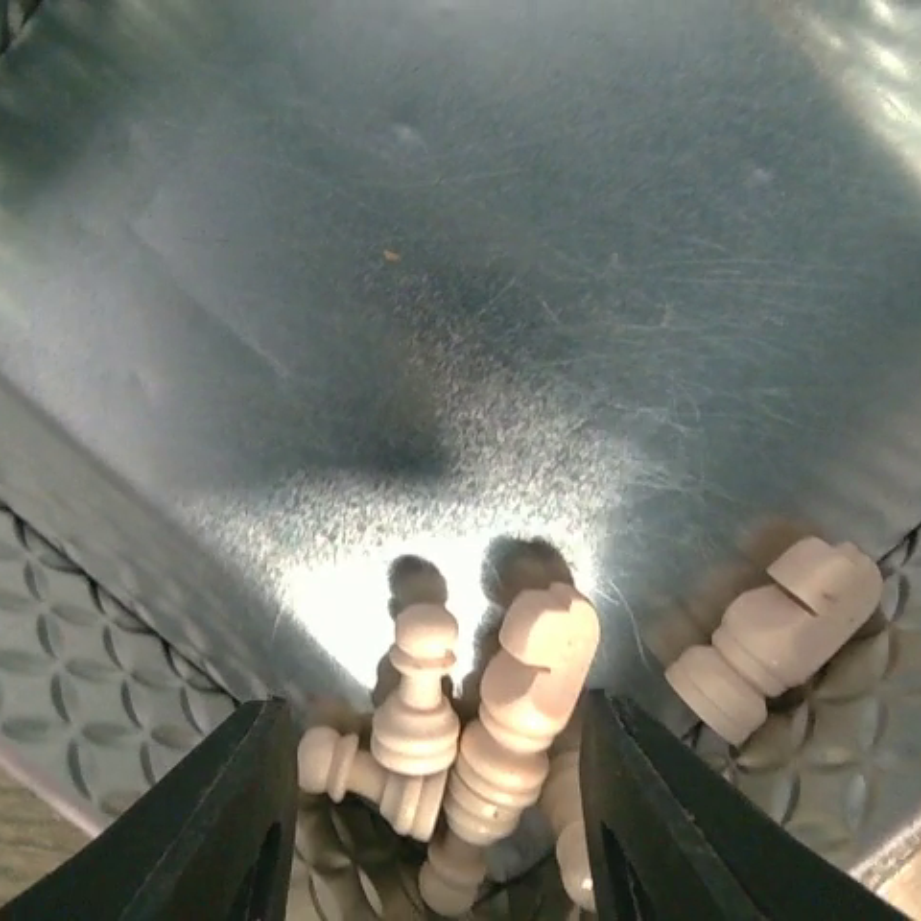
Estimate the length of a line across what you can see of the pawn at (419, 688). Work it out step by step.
Physical size ≈ 3.0 cm
Endpoints: (411, 773), (428, 605)
Apparent size = sqrt((428 - 411)^2 + (773 - 605)^2) = 169 px
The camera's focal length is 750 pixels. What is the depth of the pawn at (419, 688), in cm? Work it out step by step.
Depth = focal length * physical size / apparent size = 750 * 3.0 / 169 = 13.3 cm
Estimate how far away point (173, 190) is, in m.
0.13
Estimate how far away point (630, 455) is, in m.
0.14
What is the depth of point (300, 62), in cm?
12.3
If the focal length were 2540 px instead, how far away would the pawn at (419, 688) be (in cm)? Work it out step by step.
Depth = focal length * physical size / apparent size = 2540 * 3.0 / 169 = 45.1 cm
